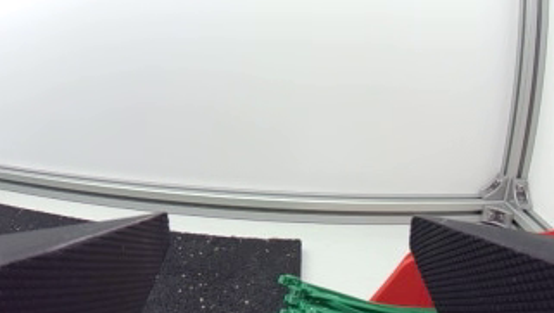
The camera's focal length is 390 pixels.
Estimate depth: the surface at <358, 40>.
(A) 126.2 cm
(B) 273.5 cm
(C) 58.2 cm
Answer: (C) 58.2 cm
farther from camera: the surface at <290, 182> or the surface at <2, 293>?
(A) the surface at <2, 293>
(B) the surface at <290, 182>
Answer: (B) the surface at <290, 182>
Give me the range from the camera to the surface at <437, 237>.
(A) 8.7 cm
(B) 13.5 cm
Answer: (A) 8.7 cm
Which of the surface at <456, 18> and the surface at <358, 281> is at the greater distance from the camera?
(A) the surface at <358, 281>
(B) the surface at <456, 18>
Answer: (B) the surface at <456, 18>
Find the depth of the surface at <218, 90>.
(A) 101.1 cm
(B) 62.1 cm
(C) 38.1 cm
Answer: (B) 62.1 cm
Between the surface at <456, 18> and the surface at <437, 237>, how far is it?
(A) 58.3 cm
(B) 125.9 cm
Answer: (A) 58.3 cm
